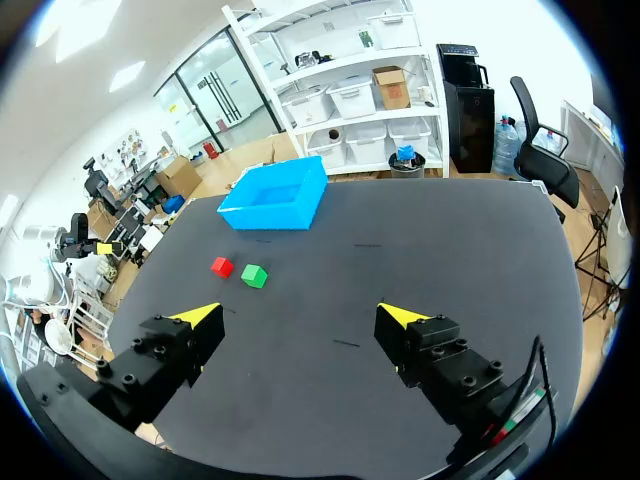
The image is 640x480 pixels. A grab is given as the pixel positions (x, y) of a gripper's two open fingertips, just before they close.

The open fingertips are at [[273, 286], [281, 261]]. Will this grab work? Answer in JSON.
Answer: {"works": false, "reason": "misses"}

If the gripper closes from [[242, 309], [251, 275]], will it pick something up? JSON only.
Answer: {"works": false, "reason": "finger_hits_object"}

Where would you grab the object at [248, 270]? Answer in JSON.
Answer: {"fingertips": [[239, 281], [276, 274]]}

